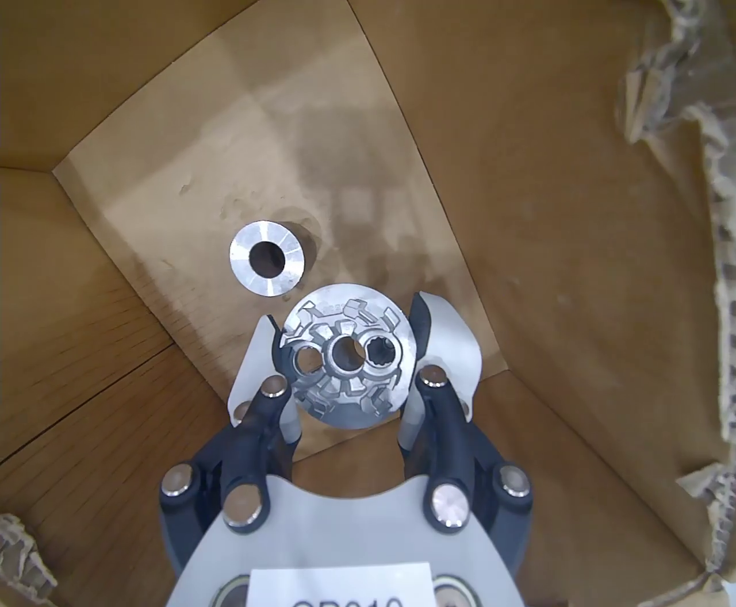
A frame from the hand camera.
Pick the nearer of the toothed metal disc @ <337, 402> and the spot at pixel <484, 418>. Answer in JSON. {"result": "toothed metal disc @ <337, 402>"}
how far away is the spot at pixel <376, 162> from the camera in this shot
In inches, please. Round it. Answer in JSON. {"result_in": 7}
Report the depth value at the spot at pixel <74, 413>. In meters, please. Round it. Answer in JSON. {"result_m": 0.14}
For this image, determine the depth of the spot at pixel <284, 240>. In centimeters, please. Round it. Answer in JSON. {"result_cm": 14}
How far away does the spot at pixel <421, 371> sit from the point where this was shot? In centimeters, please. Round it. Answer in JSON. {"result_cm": 9}
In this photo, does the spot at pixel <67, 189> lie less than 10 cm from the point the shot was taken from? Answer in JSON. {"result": false}
